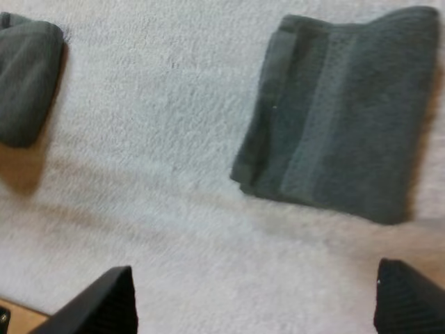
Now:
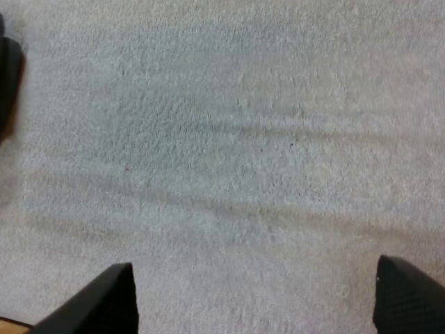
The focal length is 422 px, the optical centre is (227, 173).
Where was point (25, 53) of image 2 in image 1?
[70, 41]
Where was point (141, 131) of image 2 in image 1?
[190, 129]
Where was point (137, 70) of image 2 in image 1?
[187, 63]
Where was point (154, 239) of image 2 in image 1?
[201, 244]
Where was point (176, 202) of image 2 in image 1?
[225, 206]
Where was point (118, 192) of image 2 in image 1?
[165, 192]
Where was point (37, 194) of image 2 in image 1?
[83, 189]
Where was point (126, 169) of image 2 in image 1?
[175, 168]
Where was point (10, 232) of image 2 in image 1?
[56, 226]
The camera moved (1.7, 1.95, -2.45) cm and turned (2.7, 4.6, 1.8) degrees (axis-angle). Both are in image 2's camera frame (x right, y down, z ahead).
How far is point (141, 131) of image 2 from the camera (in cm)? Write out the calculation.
In image 1: (190, 129)
Lens distortion: small
Corrected for the turn = (190, 129) rotated by (-2.7, -4.6, -1.8) degrees = (155, 150)
Disparity in y = 150 − 131 = 19 px
Pixels from centre = 150 − 173 = -23 px
Depth = (focal length × move down − pixels from centre × move ahead) ÷ disparity = (422 × 1.95 − (-23) × (-2.45)) ÷ 19 = (822.9 − 56.35) ÷ 19 = 766.55 ÷ 19 = 40.3 cm
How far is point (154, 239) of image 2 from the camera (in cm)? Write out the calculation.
In image 1: (201, 244)
Lens distortion: small
Corrected for the turn = (201, 244) rotated by (-2.7, -4.6, -1.8) degrees = (169, 267)
Disparity in y = 267 − 239 = 28 px
Pixels from centre = 267 − 173 = 94 px
Depth = (focal length × move down − pixels from centre × move ahead) ÷ disparity = (422 × 1.95 − 94 × (-2.45)) ÷ 28 = (822.9 − (-230.3)) ÷ 28 = 1053.2 ÷ 28 = 37.6 cm
